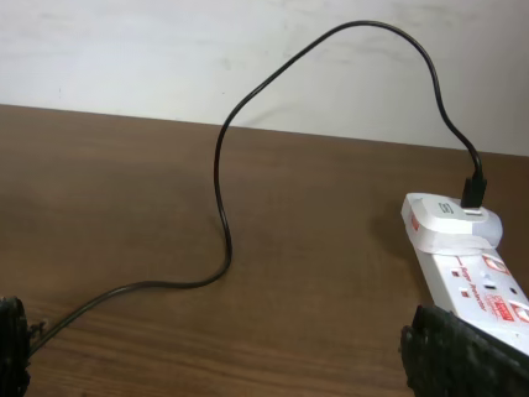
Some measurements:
the socket at column 472, row 275 offset from the jaw tips along pointing direction ... 7.4 inches
left/right shift for the socket at column 472, row 275 ... Right 8.0 inches
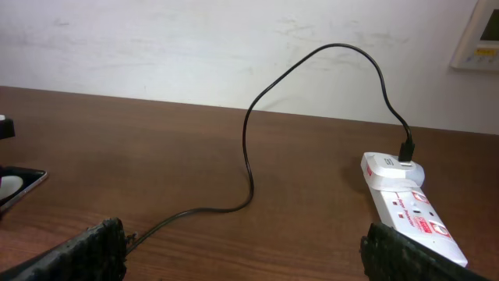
the socket at column 409, row 207 offset from the jaw tips along pointing direction ... 7.2 inches
left/right shift for the socket at column 409, row 207 ... Right 8.0 inches
